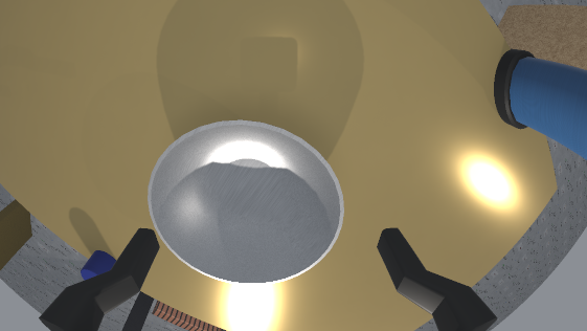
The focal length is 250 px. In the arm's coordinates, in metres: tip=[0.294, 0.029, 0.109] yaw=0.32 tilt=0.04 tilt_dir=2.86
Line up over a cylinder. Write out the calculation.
Cylinder: at (97, 264)
Spot straight below the gripper: (272, 148)
Error right in the picture: about -0.238 m
Error up in the picture: about -0.154 m
Picture right, in the arm's axes = (cos(yaw), sin(yaw)) = (cos(0.32), sin(0.32)) = (0.949, 0.315)
Picture up, in the arm's axes = (-sin(yaw), cos(yaw)) = (-0.315, 0.949)
Move = error right * picture right + error up * picture up = -0.238 * (0.949, 0.315) + (-0.154) * (-0.315, 0.949) = (-0.177, -0.221) m
New position = tip + move = (0.294, 0.029) + (-0.177, -0.221) = (0.117, -0.192) m
Length of the move = sqrt((-0.177)^2 + (-0.221)^2) = 0.283 m
Lined up before moving (within 0.02 m)? 0.283 >= 0.02, so no
